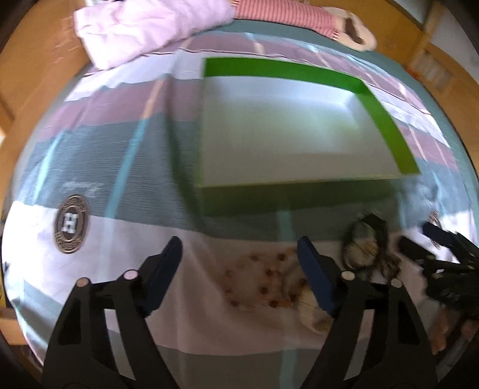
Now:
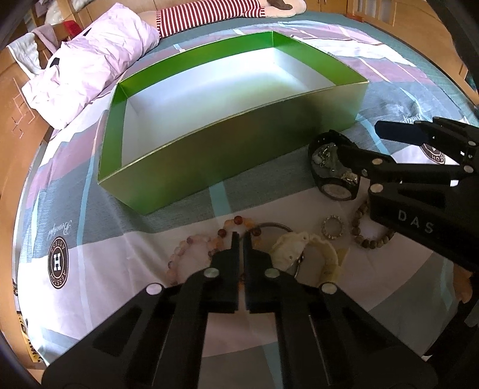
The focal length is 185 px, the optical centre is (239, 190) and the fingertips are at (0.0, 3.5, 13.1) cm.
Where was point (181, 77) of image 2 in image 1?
[263, 81]
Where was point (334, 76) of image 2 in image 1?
[396, 152]
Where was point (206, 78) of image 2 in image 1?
[284, 92]
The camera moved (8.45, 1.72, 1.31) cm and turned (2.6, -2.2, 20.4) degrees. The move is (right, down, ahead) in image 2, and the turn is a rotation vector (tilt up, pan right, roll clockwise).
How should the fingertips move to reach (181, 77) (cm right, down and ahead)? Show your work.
Match in image 1: (263, 81)
Lens distortion: too large to triangulate
Depth ~ 24.2 cm
Right of the camera ~ -9.2 cm
Down from the camera ~ -17.9 cm
Offset = (right, down, depth) - fingertips = (-9.2, -17.9, 24.2) - (0.0, 3.5, 13.1) = (-9.2, -21.4, 11.1) cm
Would the fingertips close on that exact spot? no
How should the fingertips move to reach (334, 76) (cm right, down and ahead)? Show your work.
Match in image 1: (396, 152)
Lens distortion: too large to triangulate
Depth ~ 17.4 cm
Right of the camera ~ 11.8 cm
Down from the camera ~ -14.2 cm
Offset = (right, down, depth) - fingertips = (11.8, -14.2, 17.4) - (0.0, 3.5, 13.1) = (11.8, -17.7, 4.3) cm
Would the fingertips close on that exact spot? no
